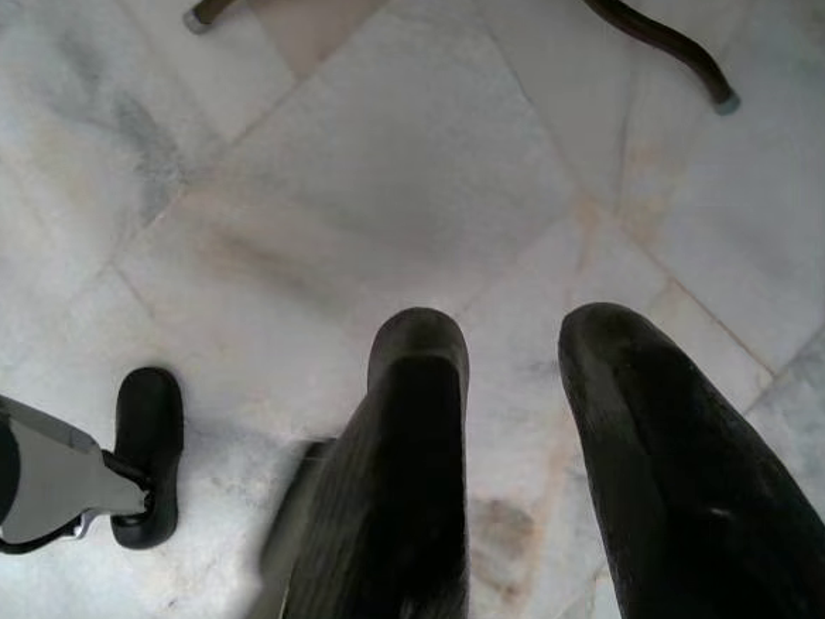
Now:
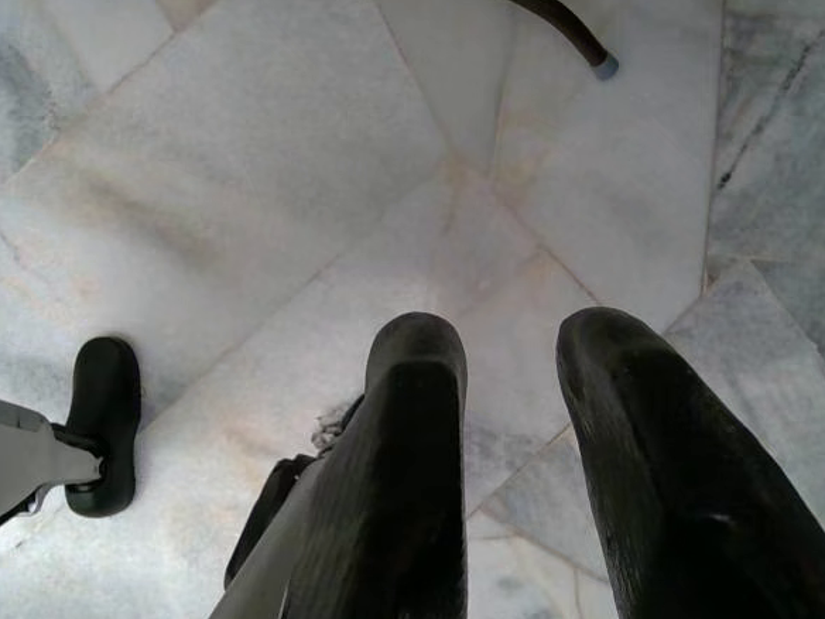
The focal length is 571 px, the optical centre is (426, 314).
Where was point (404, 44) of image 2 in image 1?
[529, 85]
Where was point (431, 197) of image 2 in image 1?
[563, 236]
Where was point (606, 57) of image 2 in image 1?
[730, 92]
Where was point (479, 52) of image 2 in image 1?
[602, 91]
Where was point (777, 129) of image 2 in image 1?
out of view
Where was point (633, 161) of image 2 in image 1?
[755, 193]
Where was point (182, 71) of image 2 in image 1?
[309, 119]
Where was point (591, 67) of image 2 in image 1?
[712, 102]
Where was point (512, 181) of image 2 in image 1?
[640, 217]
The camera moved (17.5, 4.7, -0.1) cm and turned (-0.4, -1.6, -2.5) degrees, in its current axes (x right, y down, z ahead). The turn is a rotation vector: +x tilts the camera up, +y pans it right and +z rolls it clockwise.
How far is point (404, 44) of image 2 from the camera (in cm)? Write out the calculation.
Match in image 1: (529, 85)
Lens distortion: small
With the camera's turn undone = (529, 85) rotated by (0.4, 1.6, 2.5) degrees = (556, 84)
Disparity in x = 556 − 404 = 152 px
Pixels from centre = 556 − 426 = 130 px
Depth = (focal length × move right − pixels from centre × move ahead) ÷ disparity = (571 × 17.5 − 130 × (-0.1)) ÷ 152 = (9992.5 − (-13)) ÷ 152 = 10005.5 ÷ 152 = 65.8 cm
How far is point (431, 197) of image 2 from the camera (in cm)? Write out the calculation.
Match in image 1: (563, 236)
Lens distortion: small
With the camera's turn undone = (563, 236) rotated by (0.4, 1.6, 2.5) degrees = (584, 238)
Disparity in x = 584 − 431 = 153 px
Pixels from centre = 584 − 426 = 158 px
Depth = (focal length × move right − pixels from centre × move ahead) ÷ disparity = (571 × 17.5 − 158 × (-0.1)) ÷ 153 = (9992.5 − (-15.8)) ÷ 153 = 10008.3 ÷ 153 = 65.4 cm
